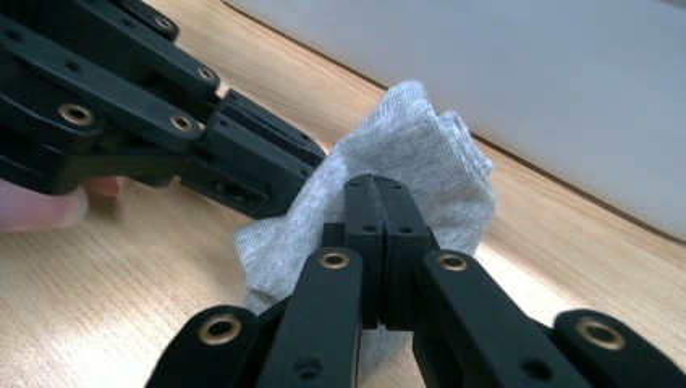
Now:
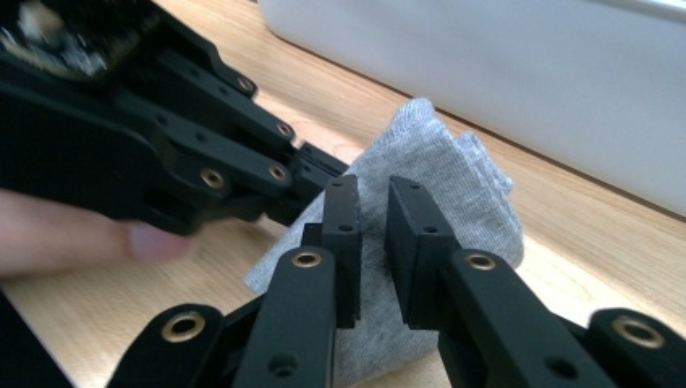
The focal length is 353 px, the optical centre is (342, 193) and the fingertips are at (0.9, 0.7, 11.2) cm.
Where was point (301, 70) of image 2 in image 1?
[249, 43]
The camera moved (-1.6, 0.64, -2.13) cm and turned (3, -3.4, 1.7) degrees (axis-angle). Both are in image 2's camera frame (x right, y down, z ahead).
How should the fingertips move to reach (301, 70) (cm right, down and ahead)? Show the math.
In image 1: (249, 43)
Lens distortion: small
With the camera's turn undone = (249, 43) rotated by (-3, 3.4, -1.7) degrees = (269, 69)
Disparity in x = 269 - 301 = -32 px
Pixels from centre = 269 - 342 = -73 px
Depth = (focal length * move right - pixels from centre * move ahead) / disparity = (353 * (-1.6) - (-73) * (-2.13)) / (-32) = (-564.8 - 155.49) / (-32) = -720.29 / (-32) = 22.5 cm
Right of the camera = (x - centre x) * depth / focal length = (301 - 342) * 22.5 / 353 = -2.6 cm
Down from the camera = (y - centre y) * depth / focal length = (70 - 193) * 22.5 / 353 = -7.8 cm
Offset = (right, down, depth) - fingertips = (-2.6, -7.8, 22.5) - (0.9, 0.7, 11.2) = (-3.5, -8.5, 11.3) cm
Is that point where the fingertips would close? no
